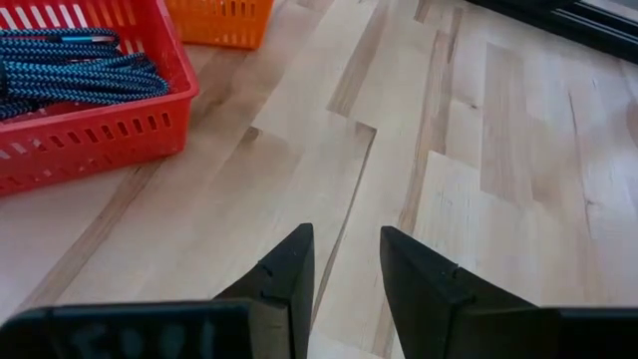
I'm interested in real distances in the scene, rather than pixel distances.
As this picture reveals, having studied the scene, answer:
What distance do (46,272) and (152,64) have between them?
0.467 feet

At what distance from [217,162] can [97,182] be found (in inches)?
2.85

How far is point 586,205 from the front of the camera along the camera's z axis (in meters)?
0.26

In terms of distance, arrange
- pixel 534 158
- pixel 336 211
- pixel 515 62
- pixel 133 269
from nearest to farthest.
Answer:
pixel 133 269, pixel 336 211, pixel 534 158, pixel 515 62

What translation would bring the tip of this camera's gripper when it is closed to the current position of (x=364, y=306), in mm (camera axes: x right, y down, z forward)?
(14, 52, 76)

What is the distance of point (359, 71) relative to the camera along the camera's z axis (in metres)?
0.30

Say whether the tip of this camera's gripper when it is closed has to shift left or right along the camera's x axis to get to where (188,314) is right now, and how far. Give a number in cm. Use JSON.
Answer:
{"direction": "left", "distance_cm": 2.5}

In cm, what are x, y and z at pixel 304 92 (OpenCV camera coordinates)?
(-1.4, -7.5, 26.9)

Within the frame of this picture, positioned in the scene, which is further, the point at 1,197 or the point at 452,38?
the point at 452,38

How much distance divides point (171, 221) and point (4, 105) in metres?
0.10

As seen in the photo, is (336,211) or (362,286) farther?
(336,211)

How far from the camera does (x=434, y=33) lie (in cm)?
35.6

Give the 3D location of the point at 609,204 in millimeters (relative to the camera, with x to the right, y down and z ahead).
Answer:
(239, 19, 265)

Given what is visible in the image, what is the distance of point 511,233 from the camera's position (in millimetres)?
231

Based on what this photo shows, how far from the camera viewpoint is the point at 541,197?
255mm

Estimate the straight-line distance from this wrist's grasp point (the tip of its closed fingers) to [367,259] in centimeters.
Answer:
9.8

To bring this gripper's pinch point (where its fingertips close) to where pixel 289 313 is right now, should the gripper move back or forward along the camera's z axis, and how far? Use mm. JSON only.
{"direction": "back", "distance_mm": 48}

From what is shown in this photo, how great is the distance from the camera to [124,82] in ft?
0.64

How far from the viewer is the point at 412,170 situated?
24.6cm

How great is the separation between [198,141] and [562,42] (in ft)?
1.50

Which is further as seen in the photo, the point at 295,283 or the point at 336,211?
the point at 336,211

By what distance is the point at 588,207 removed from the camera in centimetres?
25.8

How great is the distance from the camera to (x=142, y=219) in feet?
0.62

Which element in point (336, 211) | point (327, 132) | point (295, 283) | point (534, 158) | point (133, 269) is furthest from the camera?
point (534, 158)

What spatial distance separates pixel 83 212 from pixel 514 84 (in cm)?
39.0

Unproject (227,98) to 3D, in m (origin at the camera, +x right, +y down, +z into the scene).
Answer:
(-0.073, -0.065, 0.251)

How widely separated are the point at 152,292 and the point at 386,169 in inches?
6.71
